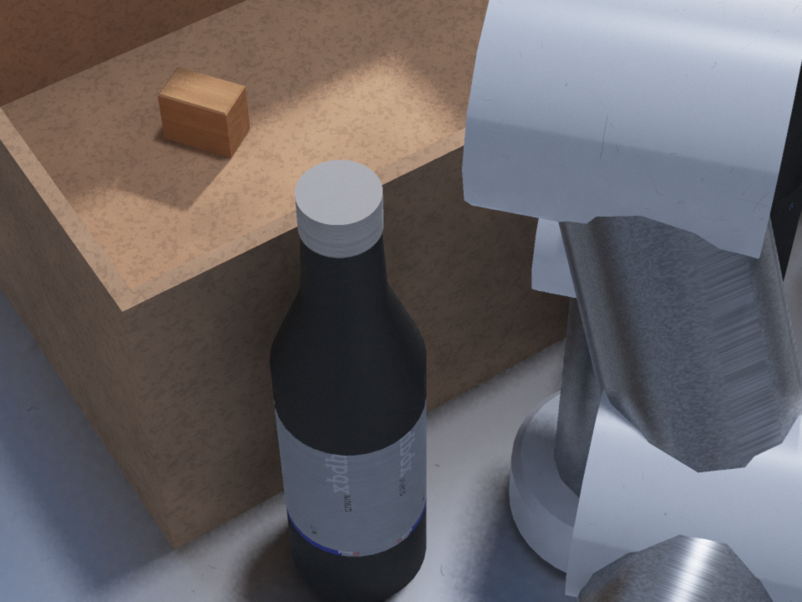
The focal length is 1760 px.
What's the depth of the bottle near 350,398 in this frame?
0.649 m
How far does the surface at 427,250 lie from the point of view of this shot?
0.733 m
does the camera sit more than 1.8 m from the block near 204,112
nope
